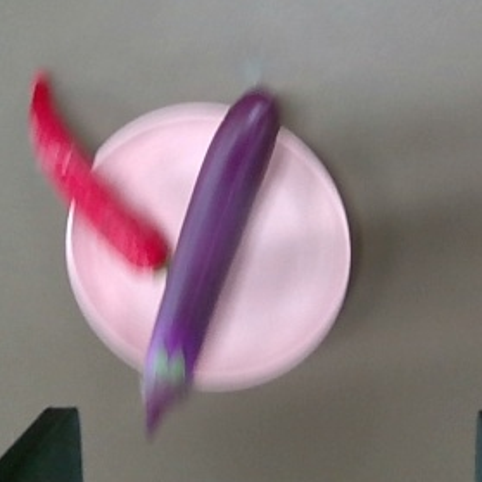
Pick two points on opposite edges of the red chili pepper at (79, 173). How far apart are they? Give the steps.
True span ≈ 14.2 cm
Opposite edges: (31, 106), (149, 268)
Span in the image = √((149 - 31)² + (268 - 106)²) = 200 px
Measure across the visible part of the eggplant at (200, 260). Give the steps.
True span ≈ 3.9 cm
Opposite edges: (173, 250), (228, 270)
Span in the image = √((228 - 173)² + (270 - 250)²) = 59 px
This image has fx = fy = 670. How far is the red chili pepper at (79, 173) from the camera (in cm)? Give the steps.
Distance = focal length · true span / span in the image = 670 · 14.2 / 200 = 47.6 cm
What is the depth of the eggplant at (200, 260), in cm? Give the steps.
Distance = focal length · true span / span in the image = 670 · 3.9 / 59 = 44.3 cm
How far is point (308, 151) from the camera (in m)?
0.474
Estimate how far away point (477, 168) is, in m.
0.475
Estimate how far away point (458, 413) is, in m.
0.517
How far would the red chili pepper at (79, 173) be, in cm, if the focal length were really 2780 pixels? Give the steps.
Distance = focal length · true span / span in the image = 2780 · 14.2 / 200 = 197.4 cm
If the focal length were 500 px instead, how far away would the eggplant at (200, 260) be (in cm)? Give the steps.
Distance = focal length · true span / span in the image = 500 · 3.9 / 59 = 33.1 cm
